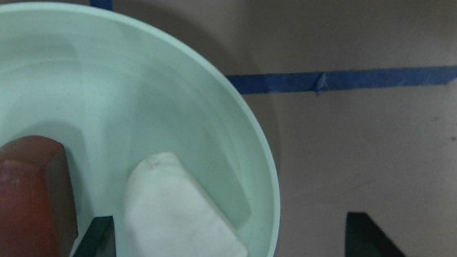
How far is it, along the gripper's heading, from the fingertips to the plate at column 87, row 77?
Around 2.0 centimetres forward.

Say the move that gets the fingers lined up with the plate.
That's 6.3 centimetres to the left and 6.1 centimetres up.

